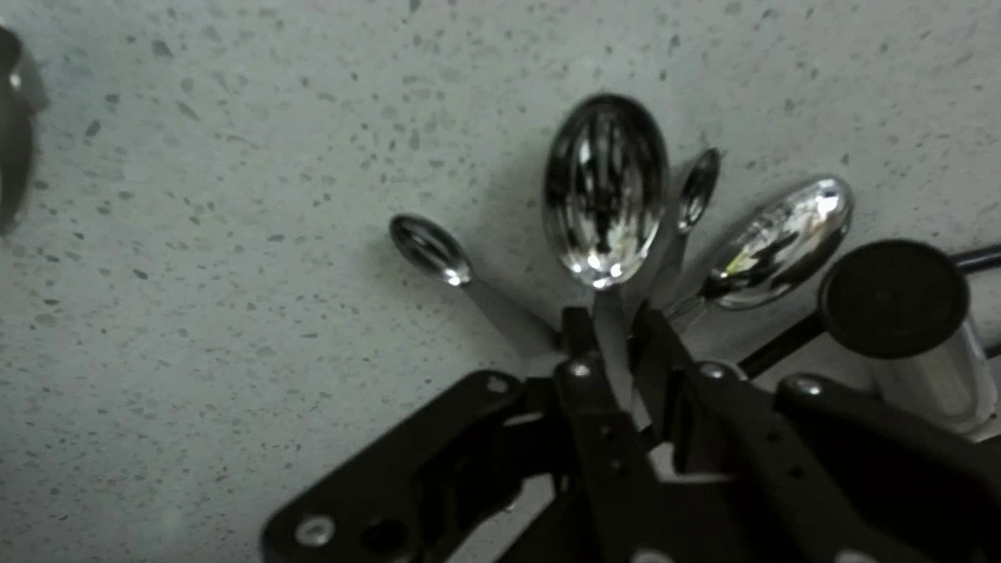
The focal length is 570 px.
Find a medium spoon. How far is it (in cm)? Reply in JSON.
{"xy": [781, 242], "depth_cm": 15.3}
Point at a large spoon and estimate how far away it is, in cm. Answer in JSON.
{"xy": [605, 188], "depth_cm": 13.5}
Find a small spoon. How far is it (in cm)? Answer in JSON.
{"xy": [429, 248], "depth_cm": 14.4}
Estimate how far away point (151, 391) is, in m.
0.167
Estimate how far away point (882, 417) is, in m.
0.110
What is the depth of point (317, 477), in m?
0.202
